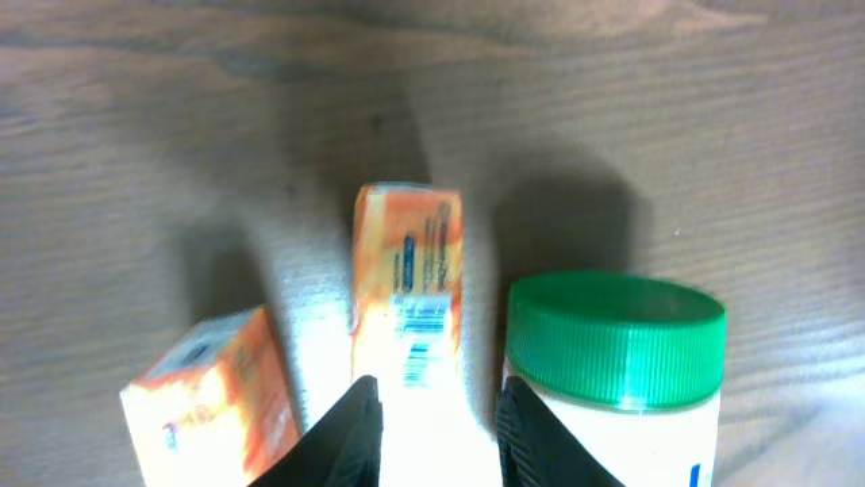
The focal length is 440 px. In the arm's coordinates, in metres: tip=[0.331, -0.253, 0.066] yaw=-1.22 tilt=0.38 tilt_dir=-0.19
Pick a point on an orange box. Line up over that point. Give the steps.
Orange box: pixel (211, 424)
Spot straight below the gripper: (415, 360)
Offset right in the image ≈ -0.052 m
Offset up in the image ≈ -0.013 m
Image right, in the arm's axes = (cos(yaw), sin(yaw)) = (cos(-1.22), sin(-1.22)) = (0.344, -0.939)
Image up, in the arm's axes = (-sin(yaw), cos(yaw)) = (0.939, 0.344)
Move = offset right · image right + offset up · image up = -0.052 · (0.344, -0.939) + (-0.013) · (0.939, 0.344) = (-0.030, 0.044) m
Goal = tip + move = (0.331, -0.253) + (-0.030, 0.044) = (0.301, -0.209) m
Distance to move = √((-0.030)² + 0.044²) = 0.053 m
Lined up to begin with (within 0.02 m)? 0.053 ≥ 0.02, so no
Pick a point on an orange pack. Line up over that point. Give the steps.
Orange pack: pixel (407, 252)
Spot straight below the gripper: (415, 360)
Offset right in the image ≈ -0.003 m
Offset up in the image ≈ 0.030 m
Image right, in the arm's axes = (cos(yaw), sin(yaw)) = (cos(-1.22), sin(-1.22)) = (0.344, -0.939)
Image up, in the arm's axes = (-sin(yaw), cos(yaw)) = (0.939, 0.344)
Move = offset right · image right + offset up · image up = -0.003 · (0.344, -0.939) + 0.030 · (0.939, 0.344) = (0.027, 0.013) m
Goal = tip + move = (0.331, -0.253) + (0.027, 0.013) = (0.358, -0.240) m
Distance to move = √(0.027² + 0.013²) = 0.030 m
Lined up to begin with (within 0.02 m)? 0.030 ≥ 0.02, so no
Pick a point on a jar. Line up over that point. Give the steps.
Jar: pixel (616, 340)
Spot straight below the gripper: (415, 360)
Offset right in the image ≈ 0.051 m
Offset up in the image ≈ 0.007 m
Image right, in the arm's axes = (cos(yaw), sin(yaw)) = (cos(-1.22), sin(-1.22)) = (0.344, -0.939)
Image up, in the arm's axes = (-sin(yaw), cos(yaw)) = (0.939, 0.344)
Move = offset right · image right + offset up · image up = 0.051 · (0.344, -0.939) + 0.007 · (0.939, 0.344) = (0.024, -0.045) m
Goal = tip + move = (0.331, -0.253) + (0.024, -0.045) = (0.355, -0.298) m
Distance to move = √(0.024² + (-0.045)²) = 0.051 m
Lined up to begin with (within 0.02 m)? 0.051 ≥ 0.02, so no
